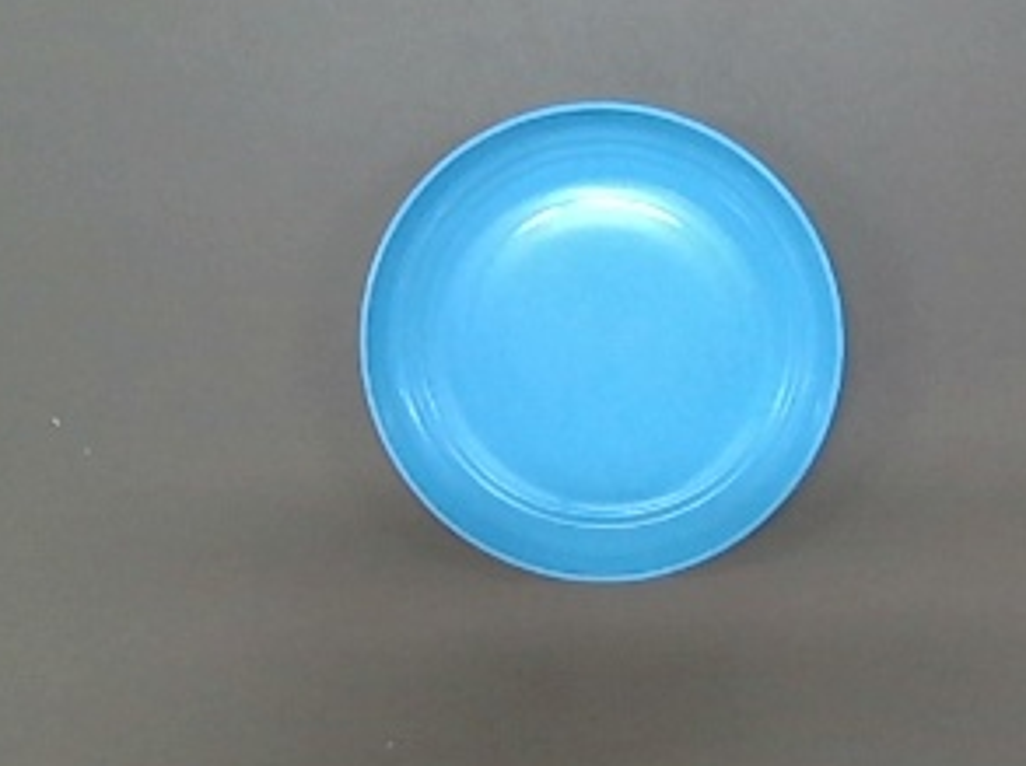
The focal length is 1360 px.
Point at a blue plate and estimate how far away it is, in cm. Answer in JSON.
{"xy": [600, 313], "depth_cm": 57.4}
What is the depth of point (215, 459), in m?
0.59
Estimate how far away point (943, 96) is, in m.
0.57
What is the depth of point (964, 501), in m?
0.59
